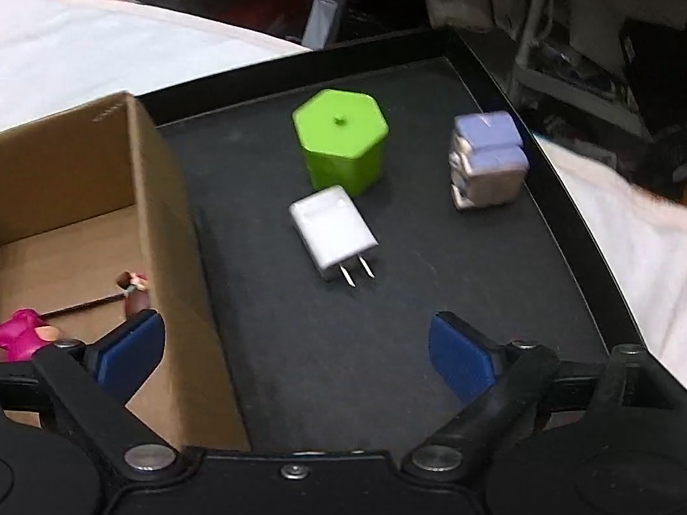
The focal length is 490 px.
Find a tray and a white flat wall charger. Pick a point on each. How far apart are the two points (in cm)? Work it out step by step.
Tray: at (413, 345), depth ≈ 24.5 cm
White flat wall charger: at (332, 237), depth ≈ 26.7 cm
Difference across the image ≈ 7.0 cm
Depth difference = 26.7 − 24.5 = 2.2 cm
Distance = √(difference across the image² + depth difference²) = √(7.0² + 2.2²) = 7.3 cm
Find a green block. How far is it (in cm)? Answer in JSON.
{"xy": [339, 140], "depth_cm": 27.2}
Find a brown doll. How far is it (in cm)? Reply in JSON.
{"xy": [134, 287], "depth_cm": 24.3}
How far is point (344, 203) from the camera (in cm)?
27.8
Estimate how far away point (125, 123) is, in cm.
25.8
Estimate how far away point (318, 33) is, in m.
0.713
